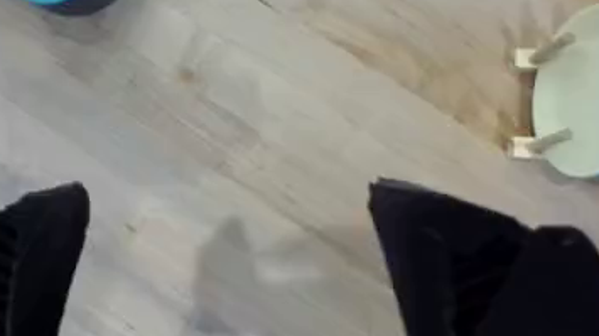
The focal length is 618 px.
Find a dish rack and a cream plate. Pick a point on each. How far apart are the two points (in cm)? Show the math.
Dish rack: at (542, 56), depth ≈ 45.4 cm
Cream plate: at (591, 85), depth ≈ 40.6 cm
Difference in the image plane ≈ 2.7 cm
Depth difference = 45.4 - 40.6 = 4.8 cm
Total distance = sqrt(difference in the image plane^2 + depth difference^2) = sqrt(2.7^2 + 4.8^2) = 5.5 cm
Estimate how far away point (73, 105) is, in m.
0.503
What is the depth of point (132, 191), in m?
0.492
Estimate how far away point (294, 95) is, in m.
0.490
